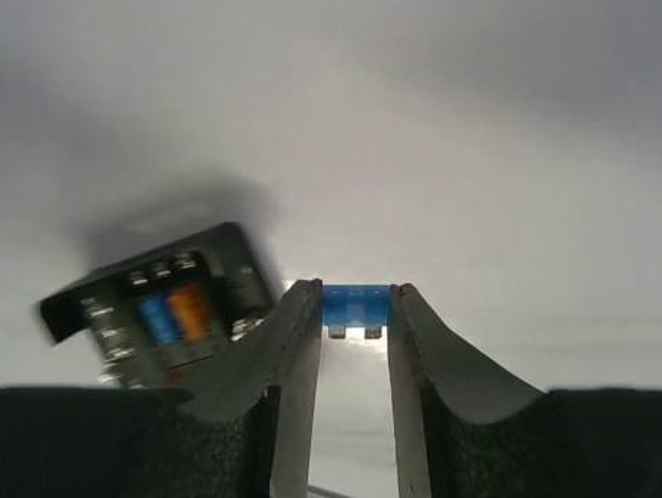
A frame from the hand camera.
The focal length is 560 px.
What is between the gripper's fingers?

A small blue fuse

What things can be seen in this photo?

There is a gripper with two fingers, a small blue piece between them, and a black holder with blue and orange parts on a pale surface.

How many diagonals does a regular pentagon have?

Five diagonals

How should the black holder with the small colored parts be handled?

Hold it steady by its outer casing and avoid pressing on the exposed metal contacts.

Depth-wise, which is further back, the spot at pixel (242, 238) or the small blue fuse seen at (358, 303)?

The spot at pixel (242, 238)

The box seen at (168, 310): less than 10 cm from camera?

No

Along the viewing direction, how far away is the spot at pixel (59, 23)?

Around 22.8 cm

